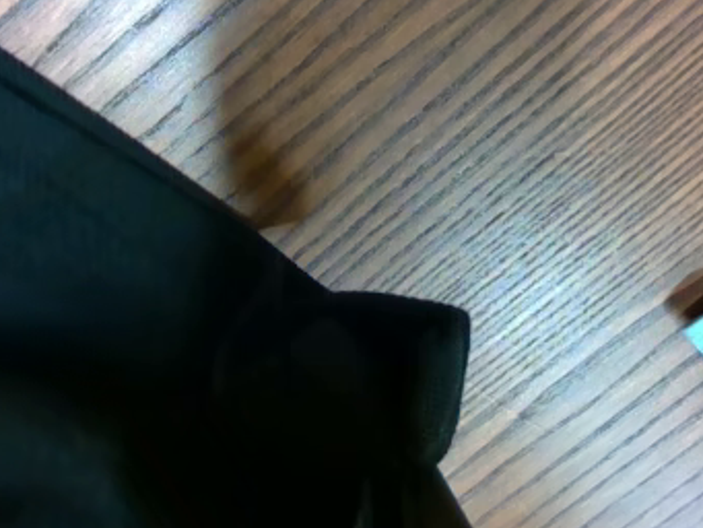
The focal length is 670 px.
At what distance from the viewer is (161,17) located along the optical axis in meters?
0.14

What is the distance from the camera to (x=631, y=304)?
0.18m

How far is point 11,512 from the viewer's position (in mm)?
194

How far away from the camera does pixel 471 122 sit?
6.21 inches

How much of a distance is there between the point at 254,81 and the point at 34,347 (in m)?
0.09

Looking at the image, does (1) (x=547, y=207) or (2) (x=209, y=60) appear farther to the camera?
(1) (x=547, y=207)

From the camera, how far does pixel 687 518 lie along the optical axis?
0.22 m

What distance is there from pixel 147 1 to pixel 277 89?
32mm

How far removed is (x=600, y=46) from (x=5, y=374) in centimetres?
16.9

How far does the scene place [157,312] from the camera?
174 mm

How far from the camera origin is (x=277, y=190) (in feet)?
0.53

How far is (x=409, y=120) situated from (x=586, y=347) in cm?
8.6

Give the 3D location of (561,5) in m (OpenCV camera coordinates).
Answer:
(0.047, -0.058, 0.147)

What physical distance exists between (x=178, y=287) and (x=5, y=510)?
0.09m

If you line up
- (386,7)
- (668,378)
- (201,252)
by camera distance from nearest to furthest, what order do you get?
(386,7), (201,252), (668,378)

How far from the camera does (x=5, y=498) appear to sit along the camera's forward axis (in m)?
0.19

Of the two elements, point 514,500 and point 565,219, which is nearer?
point 565,219

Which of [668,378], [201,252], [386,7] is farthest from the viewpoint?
[668,378]

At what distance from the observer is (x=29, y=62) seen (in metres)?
0.15

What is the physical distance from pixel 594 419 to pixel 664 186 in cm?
7.6

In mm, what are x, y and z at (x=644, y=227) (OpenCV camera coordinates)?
(78, -10, 173)

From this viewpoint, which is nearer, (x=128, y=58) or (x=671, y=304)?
(x=128, y=58)

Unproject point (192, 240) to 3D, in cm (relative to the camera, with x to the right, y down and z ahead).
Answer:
(-3.9, -0.6, 16.6)
